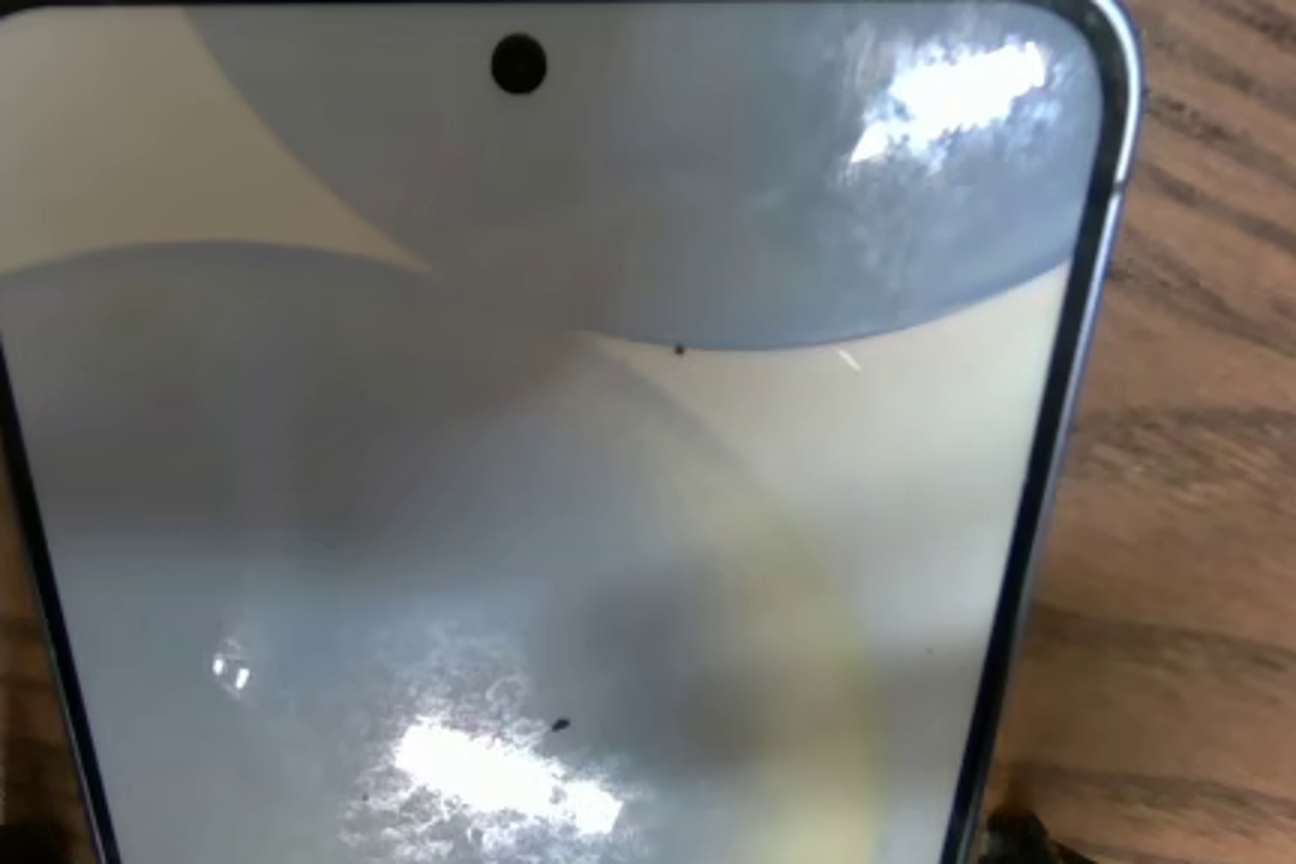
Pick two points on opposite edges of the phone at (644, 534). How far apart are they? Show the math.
True size ≈ 8.0 cm
Edge pixels: (25, 534), (1042, 534)
Apparent size = 1042 - 25 = 1017 px
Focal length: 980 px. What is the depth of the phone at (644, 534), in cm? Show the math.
Distance from the camera = focal length · true size / apparent size = 980 · 8.0 / 1017 = 7.7 cm
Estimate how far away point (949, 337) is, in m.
0.067
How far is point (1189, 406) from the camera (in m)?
0.075
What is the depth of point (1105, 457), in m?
0.077
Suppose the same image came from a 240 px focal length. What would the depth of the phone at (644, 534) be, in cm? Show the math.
Distance from the camera = focal length · true size / apparent size = 240 · 8.0 / 1017 = 1.9 cm
